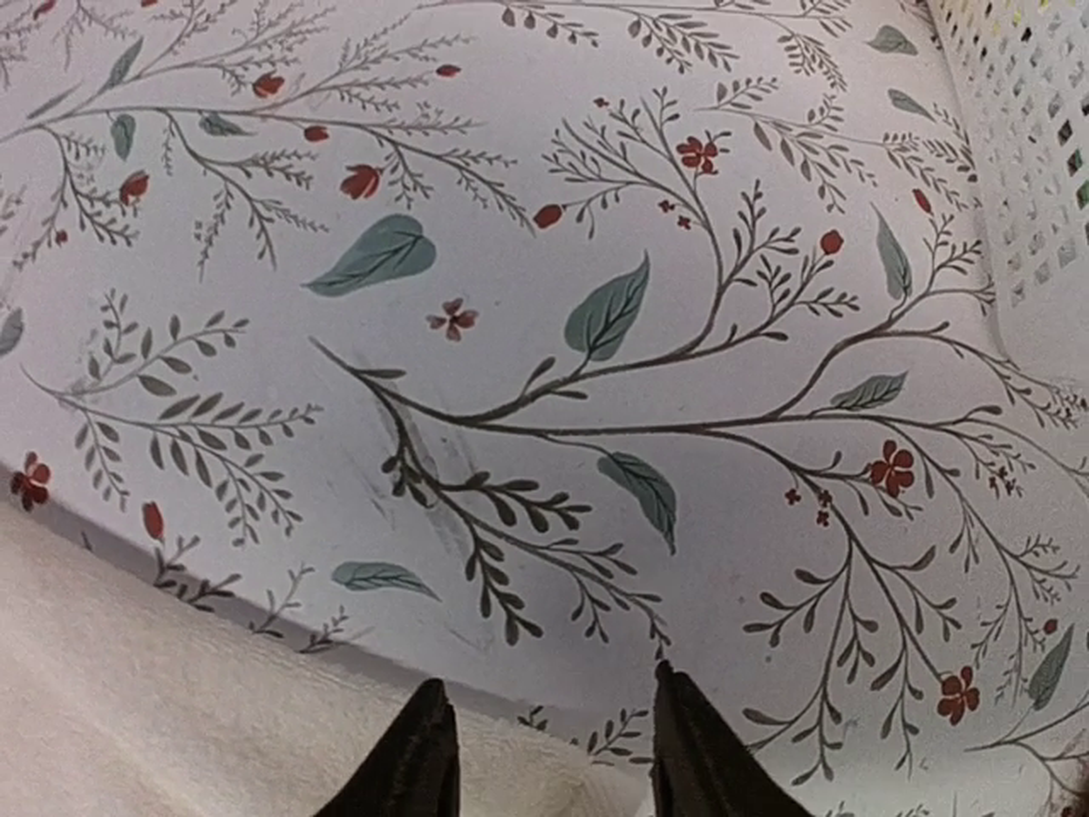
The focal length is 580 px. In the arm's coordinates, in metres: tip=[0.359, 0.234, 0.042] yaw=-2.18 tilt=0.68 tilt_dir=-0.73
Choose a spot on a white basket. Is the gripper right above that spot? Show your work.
White basket: pixel (1030, 228)
Spot straight below the gripper: (542, 666)
Gap right in the image ≈ 0.145 m
Gap up in the image ≈ 0.106 m
Image right, in the arm's axes = (cos(yaw), sin(yaw)) = (cos(-2.18), sin(-2.18)) = (-0.572, -0.820)
Image up, in the arm's axes = (-sin(yaw), cos(yaw)) = (0.820, -0.572)
Move = gap right * image right + gap up * image up = 0.145 * (-0.572, -0.820) + 0.106 * (0.820, -0.572) = (0.004, -0.180) m
New position = tip + move = (0.359, 0.234) + (0.004, -0.180) = (0.363, 0.054) m
Distance to move = sqrt(0.004^2 + (-0.180)^2) = 0.180 m
Lined up (within 0.02 m)? 0.180 >= 0.02, so no
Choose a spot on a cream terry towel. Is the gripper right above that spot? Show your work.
Cream terry towel: pixel (145, 707)
Spot straight below the gripper: (542, 666)
Gap right in the image ≈ -0.099 m
Gap up in the image ≈ -0.017 m
Image right, in the arm's axes = (cos(yaw), sin(yaw)) = (cos(-2.18), sin(-2.18)) = (-0.572, -0.820)
Image up, in the arm's axes = (-sin(yaw), cos(yaw)) = (0.820, -0.572)
Move = gap right * image right + gap up * image up = -0.099 * (-0.572, -0.820) + (-0.017) * (0.820, -0.572) = (0.043, 0.091) m
New position = tip + move = (0.359, 0.234) + (0.043, 0.091) = (0.402, 0.325) m
Distance to move = sqrt(0.043^2 + 0.091^2) = 0.101 m
Lined up (within 0.02 m)? 0.101 >= 0.02, so no
